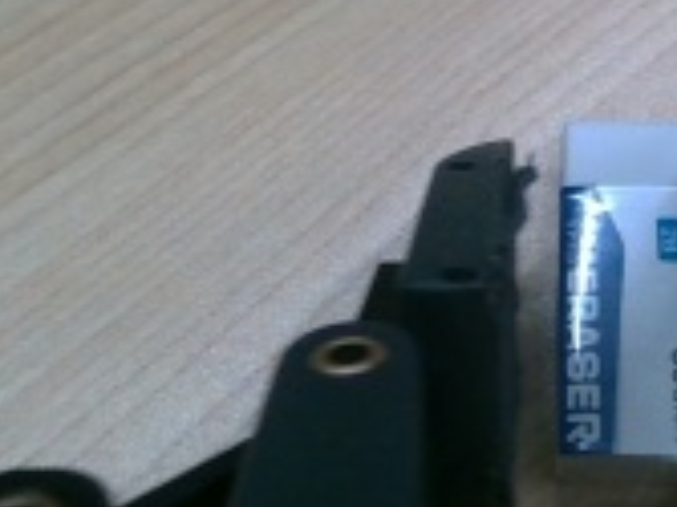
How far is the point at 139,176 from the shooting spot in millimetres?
131

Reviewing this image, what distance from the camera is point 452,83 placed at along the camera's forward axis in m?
0.128

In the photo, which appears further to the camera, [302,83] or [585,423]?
[302,83]

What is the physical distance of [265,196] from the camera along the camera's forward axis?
4.95 inches

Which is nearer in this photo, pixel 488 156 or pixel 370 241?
pixel 488 156

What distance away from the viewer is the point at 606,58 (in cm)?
12.5

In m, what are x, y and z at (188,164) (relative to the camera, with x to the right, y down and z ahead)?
(-0.020, -0.013, 0.130)

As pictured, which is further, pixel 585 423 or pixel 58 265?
pixel 58 265

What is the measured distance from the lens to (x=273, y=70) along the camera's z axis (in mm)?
135

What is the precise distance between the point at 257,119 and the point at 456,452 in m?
0.069

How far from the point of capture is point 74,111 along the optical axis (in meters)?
0.138

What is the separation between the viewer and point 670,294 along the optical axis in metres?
0.086

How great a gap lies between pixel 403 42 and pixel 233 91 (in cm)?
2.6

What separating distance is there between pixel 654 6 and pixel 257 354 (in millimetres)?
78

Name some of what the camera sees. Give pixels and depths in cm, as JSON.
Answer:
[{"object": "white eraser", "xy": [638, 290], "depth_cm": 8.6}]

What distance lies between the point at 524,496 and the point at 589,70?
0.062 meters

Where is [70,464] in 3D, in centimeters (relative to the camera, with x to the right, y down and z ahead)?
(-3.0, 2.4, 11.4)

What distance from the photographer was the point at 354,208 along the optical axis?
0.122 metres
